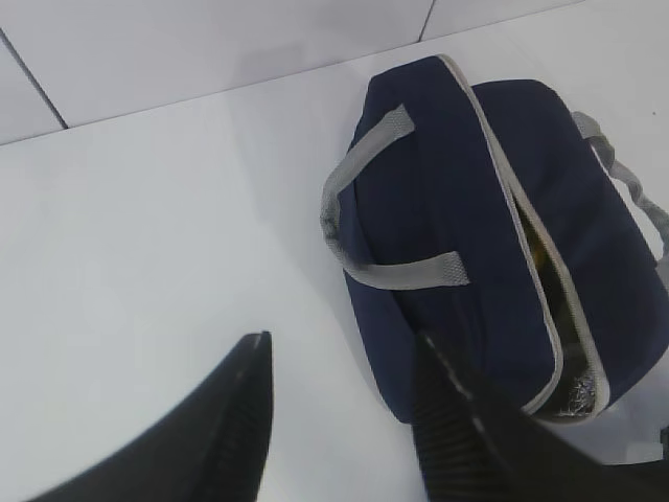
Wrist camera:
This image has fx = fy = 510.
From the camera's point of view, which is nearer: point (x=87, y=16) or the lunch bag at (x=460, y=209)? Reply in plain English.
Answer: Of the two, point (x=87, y=16) and the lunch bag at (x=460, y=209), the one nearest the camera is the lunch bag at (x=460, y=209).
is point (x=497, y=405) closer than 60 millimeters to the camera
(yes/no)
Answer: no
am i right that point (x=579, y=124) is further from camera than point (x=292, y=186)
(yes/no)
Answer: no
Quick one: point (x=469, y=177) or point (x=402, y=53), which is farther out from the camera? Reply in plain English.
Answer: Of point (x=402, y=53) and point (x=469, y=177), the camera is farther from point (x=402, y=53).
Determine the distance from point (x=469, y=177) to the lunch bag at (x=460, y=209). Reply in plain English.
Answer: Point (x=469, y=177) and the lunch bag at (x=460, y=209) are 17 millimeters apart.
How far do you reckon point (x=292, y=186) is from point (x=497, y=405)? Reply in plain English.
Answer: distance from point (x=292, y=186) to point (x=497, y=405) is roughly 449 millimeters
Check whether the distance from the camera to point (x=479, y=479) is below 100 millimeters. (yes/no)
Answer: yes
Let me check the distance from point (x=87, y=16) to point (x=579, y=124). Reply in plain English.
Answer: Measured in 3D, the distance from point (x=87, y=16) to point (x=579, y=124) is 365 millimeters.
